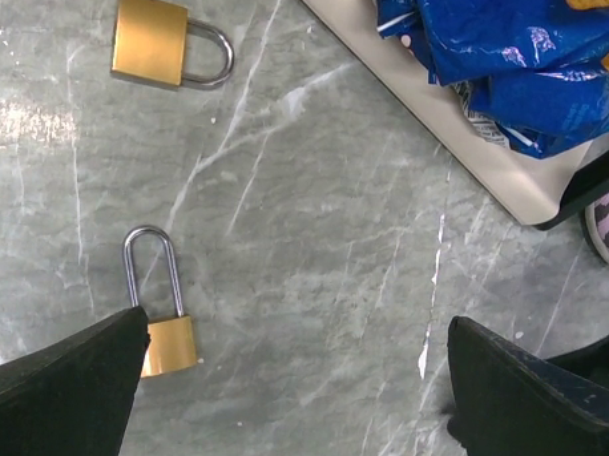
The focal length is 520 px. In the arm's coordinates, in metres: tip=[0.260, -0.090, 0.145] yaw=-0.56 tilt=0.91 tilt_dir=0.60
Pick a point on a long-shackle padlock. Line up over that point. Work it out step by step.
Long-shackle padlock: pixel (169, 351)
Going straight down, the gripper lands at: (186, 279)
Error right in the image ~ -0.011 m
Error up in the image ~ -0.034 m
Image right, in the arm's axes = (cos(yaw), sin(yaw)) = (cos(-0.56), sin(-0.56)) = (0.847, -0.531)
Image up, in the arm's axes = (-sin(yaw), cos(yaw)) = (0.531, 0.847)
Move = error right * image right + error up * image up = -0.011 * (0.847, -0.531) + (-0.034) * (0.531, 0.847) = (-0.027, -0.023) m
New position = tip + move = (0.260, -0.090) + (-0.027, -0.023) = (0.233, -0.113) m
Length of the move = sqrt((-0.027)**2 + (-0.023)**2) = 0.035 m
Lined up already (within 0.02 m)? 0.035 >= 0.02, so no
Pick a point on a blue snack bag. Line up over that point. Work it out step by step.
Blue snack bag: pixel (563, 39)
Going straight down, the gripper lands at: (186, 279)
Error right in the image ~ 0.125 m
Error up in the image ~ 0.106 m
Image right, in the arm's axes = (cos(yaw), sin(yaw)) = (cos(-0.56), sin(-0.56)) = (0.847, -0.531)
Image up, in the arm's axes = (-sin(yaw), cos(yaw)) = (0.531, 0.847)
Move = error right * image right + error up * image up = 0.125 * (0.847, -0.531) + 0.106 * (0.531, 0.847) = (0.162, 0.023) m
New position = tip + move = (0.260, -0.090) + (0.162, 0.023) = (0.422, -0.067) m
Length of the move = sqrt(0.162**2 + 0.023**2) = 0.164 m
Lined up already (within 0.02 m)? 0.164 >= 0.02, so no
